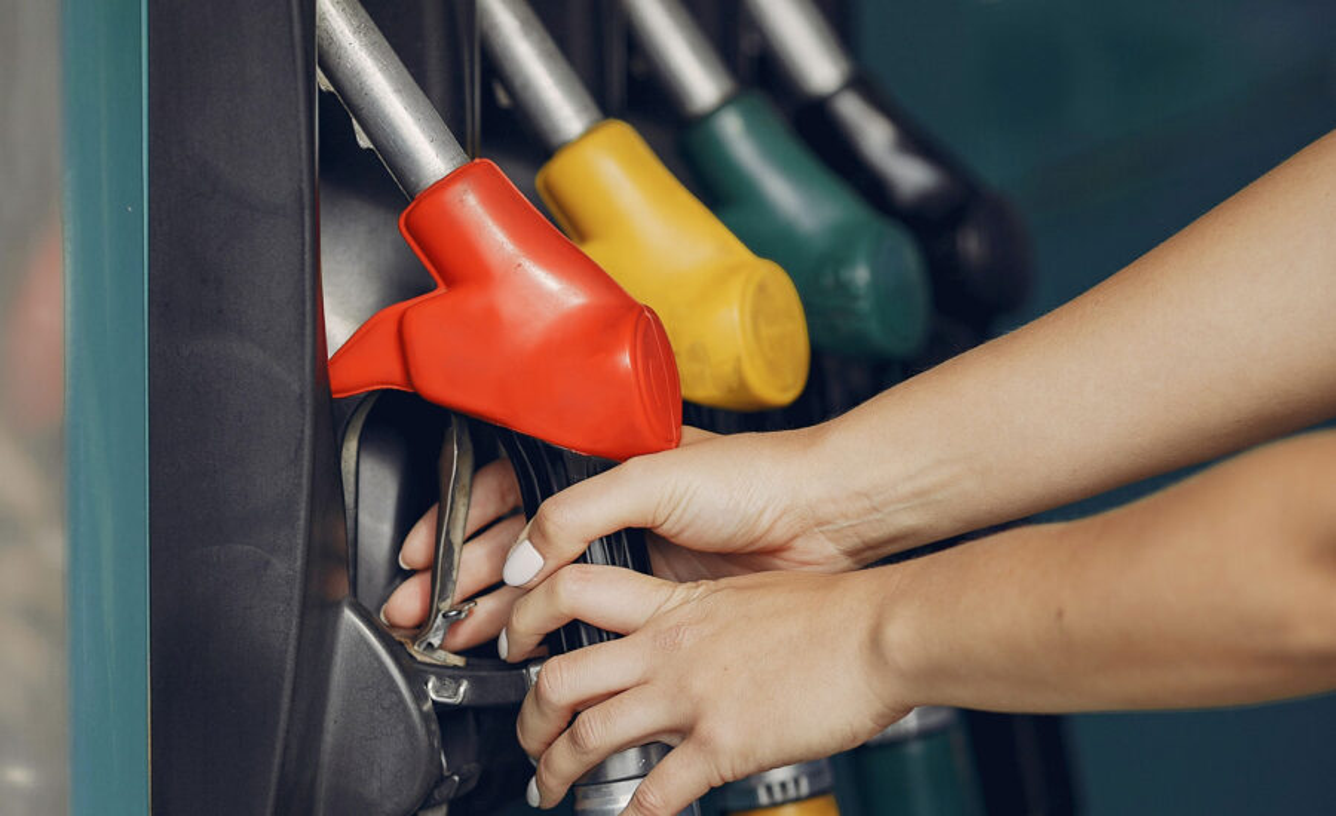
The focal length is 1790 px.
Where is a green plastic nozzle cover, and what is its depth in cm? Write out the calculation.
Position in the image: (812, 232)
Opposite edges: (708, 116), (916, 347)
Size in the image = √((916 - 708)² + (347 - 116)²) = 311 px
Actual size ≈ 15.4 cm
Depth = focal length · actual size / size in the image = 1790 · 15.4 / 311 = 88.6 cm
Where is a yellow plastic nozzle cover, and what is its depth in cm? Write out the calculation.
Position in the image: (683, 270)
Opposite edges: (570, 143), (793, 398)
Size in the image = √((793 - 570)² + (398 - 143)²) = 339 px
Actual size ≈ 15.3 cm
Depth = focal length · actual size / size in the image = 1790 · 15.3 / 339 = 80.8 cm
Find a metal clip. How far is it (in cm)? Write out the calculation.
Position in the image: (447, 545)
Opposite edges: (435, 660), (462, 417)
Size in the image = √((462 - 435)² + (660 - 417)²) = 244 px
Actual size ≈ 10.5 cm
Depth = focal length · actual size / size in the image = 1790 · 10.5 / 244 = 77.0 cm
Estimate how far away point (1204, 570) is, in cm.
61.0
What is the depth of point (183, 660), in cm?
69.2
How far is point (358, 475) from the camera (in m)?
0.78
